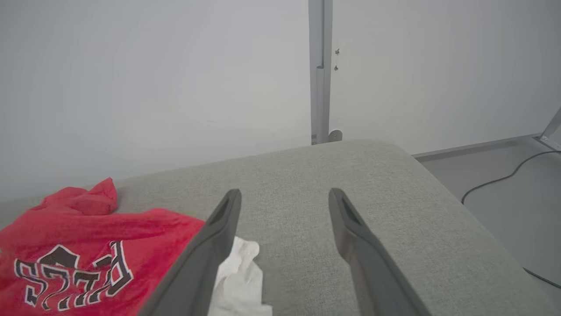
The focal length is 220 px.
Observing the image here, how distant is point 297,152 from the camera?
431mm

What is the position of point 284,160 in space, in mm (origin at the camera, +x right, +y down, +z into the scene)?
(9, 5, 410)

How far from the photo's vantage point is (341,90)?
0.60 metres

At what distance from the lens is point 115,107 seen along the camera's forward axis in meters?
0.48

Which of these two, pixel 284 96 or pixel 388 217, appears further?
pixel 284 96

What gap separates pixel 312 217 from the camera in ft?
0.96

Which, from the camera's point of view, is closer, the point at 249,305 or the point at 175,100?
the point at 249,305

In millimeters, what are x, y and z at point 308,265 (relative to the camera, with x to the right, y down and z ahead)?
(32, 121, 242)

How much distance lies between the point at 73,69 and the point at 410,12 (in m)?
0.77

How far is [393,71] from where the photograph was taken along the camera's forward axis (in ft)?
1.96

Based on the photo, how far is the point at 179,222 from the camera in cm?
27.0

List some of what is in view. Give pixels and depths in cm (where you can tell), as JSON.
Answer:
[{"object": "grey cushion", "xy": [350, 175], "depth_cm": 35.9}, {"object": "dark cable", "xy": [495, 181]}, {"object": "grey post", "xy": [320, 70], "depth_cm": 55.0}]

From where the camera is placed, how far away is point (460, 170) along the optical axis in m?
0.80

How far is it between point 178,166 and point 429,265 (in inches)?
22.63

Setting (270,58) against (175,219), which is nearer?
(175,219)

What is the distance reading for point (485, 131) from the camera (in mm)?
797

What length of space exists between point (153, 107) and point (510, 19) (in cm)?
99.3

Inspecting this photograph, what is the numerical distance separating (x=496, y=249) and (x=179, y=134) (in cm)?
61.3
